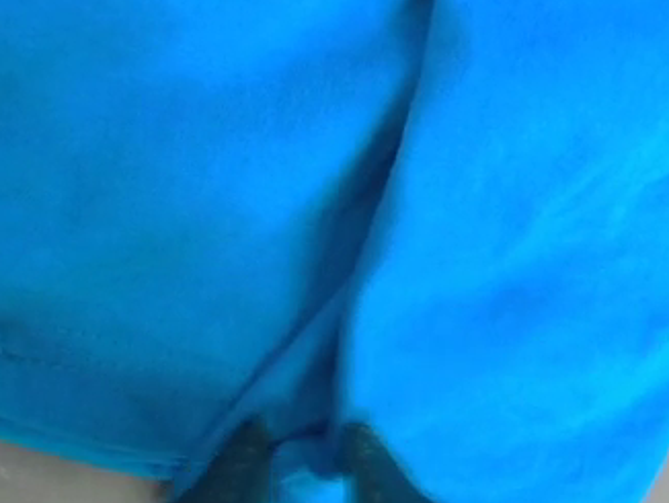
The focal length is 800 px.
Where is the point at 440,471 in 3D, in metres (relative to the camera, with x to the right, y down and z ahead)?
(0.022, 0.046, 0.163)

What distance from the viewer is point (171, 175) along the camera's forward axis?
0.124 meters

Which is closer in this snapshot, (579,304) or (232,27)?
(232,27)

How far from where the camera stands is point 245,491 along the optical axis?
0.343 feet

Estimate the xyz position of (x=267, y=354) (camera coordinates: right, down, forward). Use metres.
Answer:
(-0.012, 0.019, 0.143)

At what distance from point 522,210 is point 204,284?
0.057 metres

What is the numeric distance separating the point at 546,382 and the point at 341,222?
0.188ft

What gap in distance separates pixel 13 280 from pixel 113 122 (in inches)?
1.11

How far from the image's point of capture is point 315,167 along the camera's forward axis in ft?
0.439

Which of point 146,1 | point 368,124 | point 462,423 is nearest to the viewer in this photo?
point 146,1

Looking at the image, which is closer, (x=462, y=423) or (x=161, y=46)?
(x=161, y=46)

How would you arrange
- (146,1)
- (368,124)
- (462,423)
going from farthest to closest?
(462,423), (368,124), (146,1)

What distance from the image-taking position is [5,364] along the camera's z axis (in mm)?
124

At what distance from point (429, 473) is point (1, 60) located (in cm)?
11.0

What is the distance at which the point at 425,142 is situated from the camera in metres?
0.134

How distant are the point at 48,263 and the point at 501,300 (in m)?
0.083

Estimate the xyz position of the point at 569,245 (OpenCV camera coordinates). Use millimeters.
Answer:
(45, -1, 157)

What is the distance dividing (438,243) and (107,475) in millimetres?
73

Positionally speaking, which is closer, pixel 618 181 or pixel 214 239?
pixel 214 239

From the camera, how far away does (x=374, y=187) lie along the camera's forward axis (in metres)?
0.141

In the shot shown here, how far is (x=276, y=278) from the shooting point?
139 mm

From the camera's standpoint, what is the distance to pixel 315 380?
0.146m

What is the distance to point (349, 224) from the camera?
14.1cm
